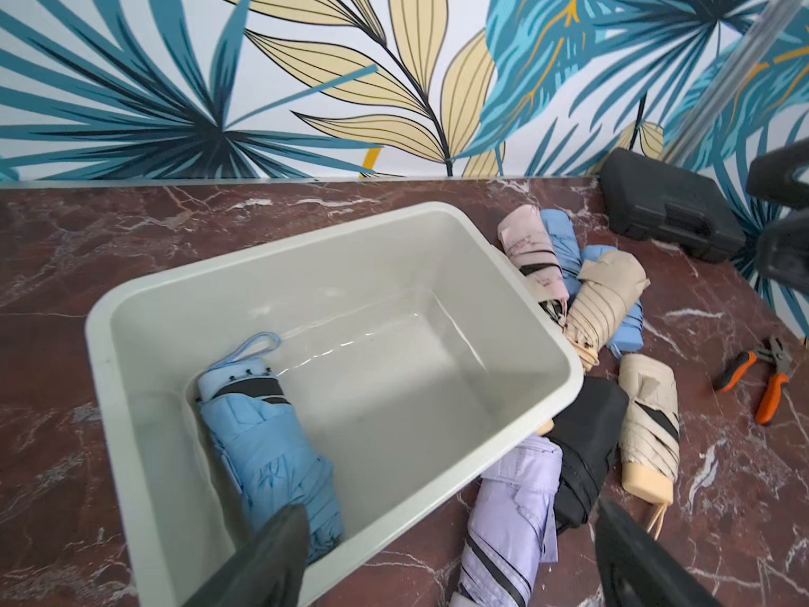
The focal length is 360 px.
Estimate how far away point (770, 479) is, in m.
0.45
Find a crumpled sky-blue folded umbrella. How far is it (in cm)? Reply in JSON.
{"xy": [270, 456], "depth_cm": 27.6}
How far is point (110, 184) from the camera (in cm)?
46.4
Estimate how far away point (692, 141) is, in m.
0.78
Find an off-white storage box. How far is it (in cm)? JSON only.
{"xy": [380, 258], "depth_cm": 34.0}
